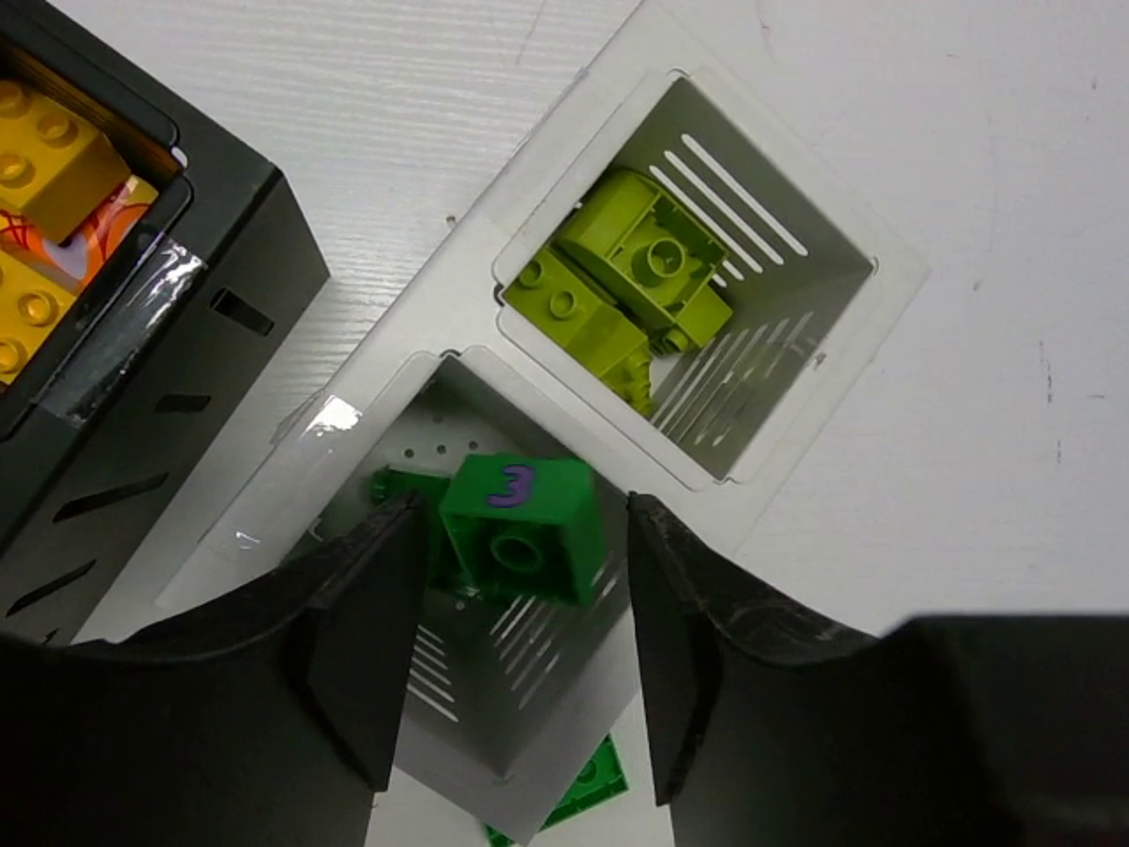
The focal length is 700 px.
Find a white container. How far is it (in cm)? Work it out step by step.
Location: (519, 689)
Opposite edges: (404, 295), (740, 541)
Size in pixels = √((740 - 404)² + (541 - 295)²) = 416 px
True size ≈ 10.4 cm
Depth = focal length · true size / size in pixels = 700 · 10.4 / 416 = 17.5 cm
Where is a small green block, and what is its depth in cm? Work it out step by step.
Location: (519, 516)
Opposite edges: (444, 522), (602, 534)
Size in pixels = √((602 - 444)² + (534 - 522)²) = 158 px
True size ≈ 3.7 cm
Depth = focal length · true size / size in pixels = 700 · 3.7 / 158 = 16.4 cm
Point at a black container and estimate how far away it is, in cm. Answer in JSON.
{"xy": [119, 404], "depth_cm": 15.2}
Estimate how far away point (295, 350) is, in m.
0.278
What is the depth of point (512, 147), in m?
0.295
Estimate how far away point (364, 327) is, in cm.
28.3
